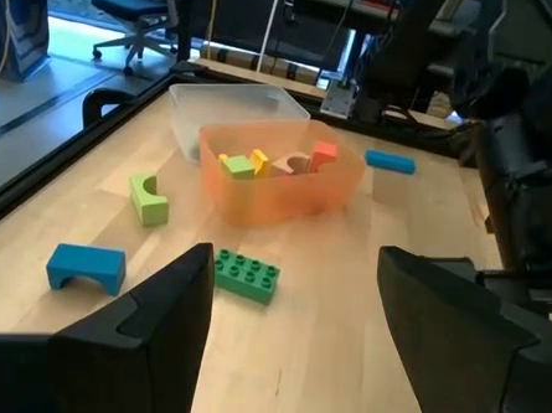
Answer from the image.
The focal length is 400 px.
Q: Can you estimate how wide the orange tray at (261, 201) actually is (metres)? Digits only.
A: 0.195
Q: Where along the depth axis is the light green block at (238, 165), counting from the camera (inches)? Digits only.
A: 18.7
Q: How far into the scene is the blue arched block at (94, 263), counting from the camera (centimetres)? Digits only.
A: 35.4
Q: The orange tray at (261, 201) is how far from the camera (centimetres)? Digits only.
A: 45.2
